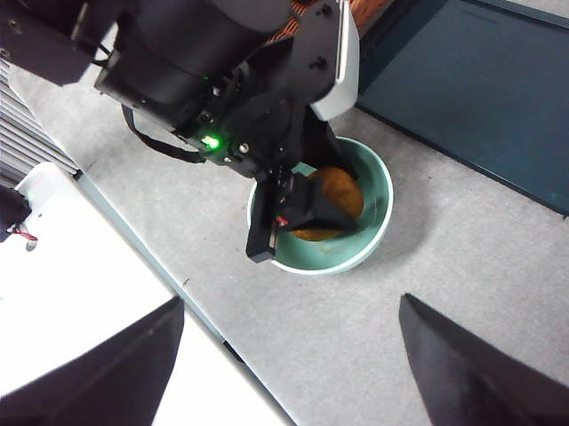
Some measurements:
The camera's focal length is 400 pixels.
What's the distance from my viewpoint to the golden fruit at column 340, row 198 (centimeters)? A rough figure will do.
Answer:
31 centimeters.
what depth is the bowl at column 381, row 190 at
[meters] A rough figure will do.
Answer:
0.32 meters.
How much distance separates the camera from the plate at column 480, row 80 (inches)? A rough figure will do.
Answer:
15 inches.
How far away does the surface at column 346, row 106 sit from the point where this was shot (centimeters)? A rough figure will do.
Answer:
23 centimeters.
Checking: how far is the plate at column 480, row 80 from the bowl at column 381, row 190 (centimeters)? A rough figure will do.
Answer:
15 centimeters.
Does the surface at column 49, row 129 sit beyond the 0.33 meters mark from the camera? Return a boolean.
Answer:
True
